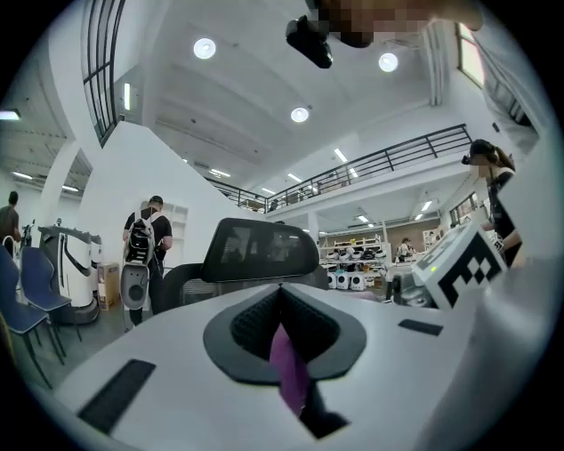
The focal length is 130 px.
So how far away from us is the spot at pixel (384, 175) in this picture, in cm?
260 centimetres
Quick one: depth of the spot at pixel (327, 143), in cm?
437 centimetres
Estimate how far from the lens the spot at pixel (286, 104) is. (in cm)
368 centimetres
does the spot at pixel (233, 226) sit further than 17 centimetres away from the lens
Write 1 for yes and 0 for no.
1
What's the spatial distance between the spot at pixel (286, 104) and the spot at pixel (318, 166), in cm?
341 centimetres
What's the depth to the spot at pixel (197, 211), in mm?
2537 millimetres
